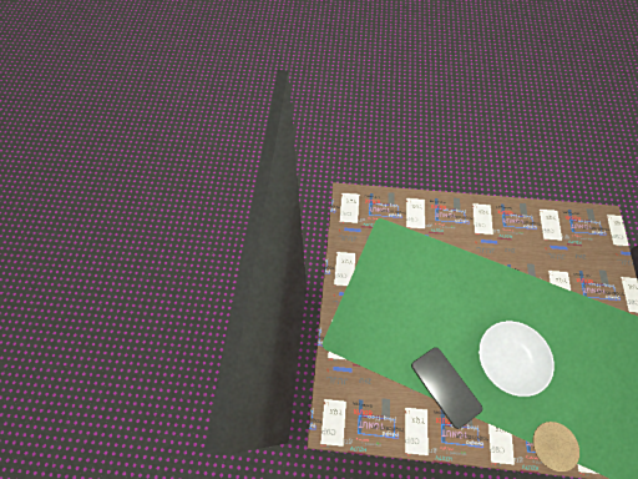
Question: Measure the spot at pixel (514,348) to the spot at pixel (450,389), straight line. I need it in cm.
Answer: 17

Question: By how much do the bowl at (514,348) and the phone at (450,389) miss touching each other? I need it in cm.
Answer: 5

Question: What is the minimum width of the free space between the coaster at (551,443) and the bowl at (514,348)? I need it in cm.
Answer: 6

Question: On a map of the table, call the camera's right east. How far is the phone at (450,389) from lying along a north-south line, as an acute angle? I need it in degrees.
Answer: 32

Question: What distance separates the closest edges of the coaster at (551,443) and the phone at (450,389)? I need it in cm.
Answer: 11

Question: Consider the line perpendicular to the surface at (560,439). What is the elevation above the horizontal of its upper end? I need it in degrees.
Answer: 90

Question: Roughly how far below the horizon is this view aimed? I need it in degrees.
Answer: 65

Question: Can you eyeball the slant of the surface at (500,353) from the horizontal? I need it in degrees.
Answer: 0

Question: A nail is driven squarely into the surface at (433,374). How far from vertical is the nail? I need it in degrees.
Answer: 0

